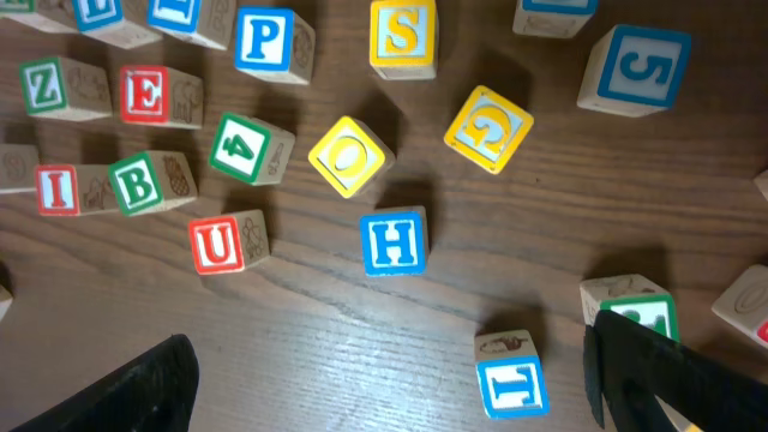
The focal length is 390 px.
Out of the small pale wooden cube at pixel (19, 160) and the block at pixel (492, 125), which is closer in? The block
Please work out how wide the yellow cube at pixel (351, 156) is. Around 1.3 in
Please give distance of the small pale wooden cube at pixel (19, 160) from the block at pixel (492, 125). Around 11.7 in
